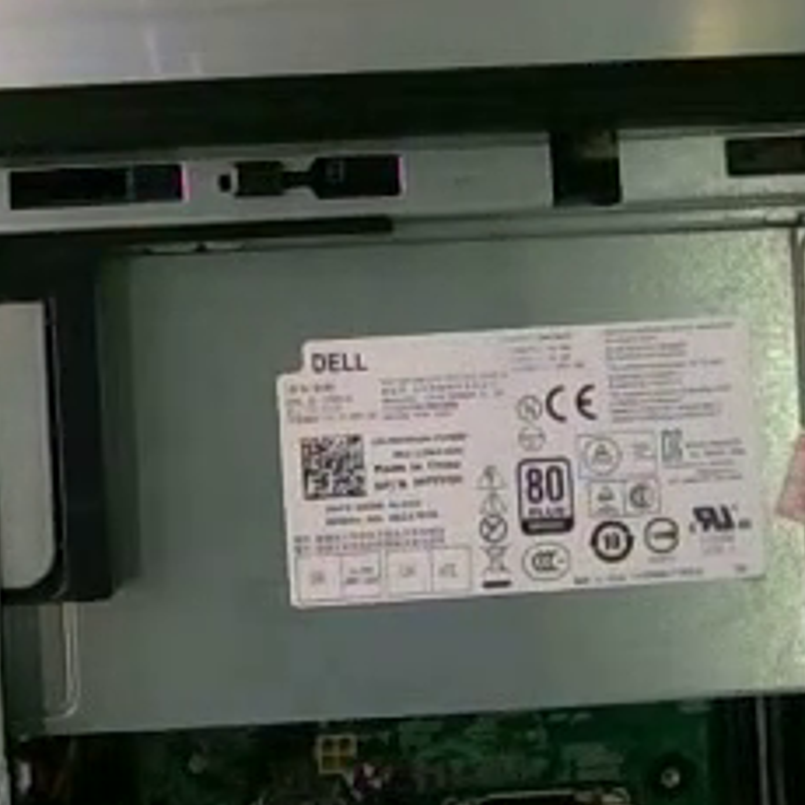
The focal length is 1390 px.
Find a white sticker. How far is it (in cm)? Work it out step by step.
Location: (540, 456)
Edge pixels: (285, 476), (757, 448)
Apparent size = √((757 - 285)² + (476 - 448)²) = 473 px
Physical size ≈ 7.7 cm
Distance from the camera = focal length × physical size / apparent size = 1390 × 7.7 / 473 = 22.6 cm
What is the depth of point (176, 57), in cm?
38.2
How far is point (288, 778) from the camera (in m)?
0.358
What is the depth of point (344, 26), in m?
0.384
